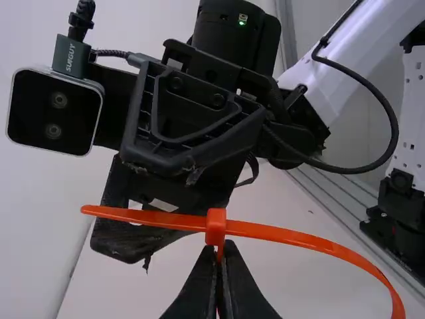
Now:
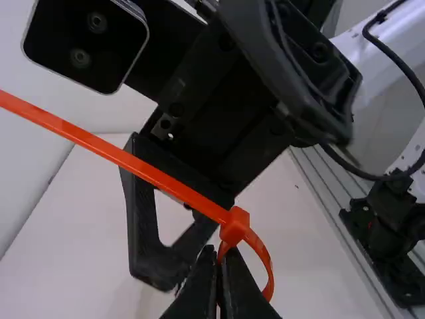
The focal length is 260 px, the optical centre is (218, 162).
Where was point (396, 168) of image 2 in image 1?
[394, 168]
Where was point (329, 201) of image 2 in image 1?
[347, 218]
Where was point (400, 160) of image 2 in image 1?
[394, 160]
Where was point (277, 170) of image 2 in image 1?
[288, 201]
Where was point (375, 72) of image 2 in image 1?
[334, 95]
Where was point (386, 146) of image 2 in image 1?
[385, 148]
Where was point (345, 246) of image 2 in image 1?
[378, 259]
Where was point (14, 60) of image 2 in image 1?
[21, 169]
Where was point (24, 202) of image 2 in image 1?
[50, 302]
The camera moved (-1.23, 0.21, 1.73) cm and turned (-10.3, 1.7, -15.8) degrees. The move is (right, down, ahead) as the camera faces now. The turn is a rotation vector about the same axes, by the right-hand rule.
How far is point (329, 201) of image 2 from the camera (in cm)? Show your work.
Same point in image 1: (347, 218)
Lens distortion: small
Without the rotation = (347, 218) rotated by (10.3, -1.7, 15.8) degrees = (321, 201)
Shift in x = 321 - 329 = -8 px, too small to triangulate
Depth by eye ≈ 60.0 cm
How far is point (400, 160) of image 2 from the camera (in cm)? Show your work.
Same point in image 1: (394, 160)
Lens distortion: small
Without the rotation = (394, 160) rotated by (10.3, -1.7, 15.8) degrees = (384, 160)
Shift in x = 384 - 400 = -16 px
Pixels from centre = 384 - 218 = 166 px
Depth = (focal length × move right - pixels from centre × move ahead) / shift = (260 × (-1.23) - 166 × 1.73) / (-16) = (-319.8 - 287.18) / (-16) = -606.98 / (-16) = 37.9 cm
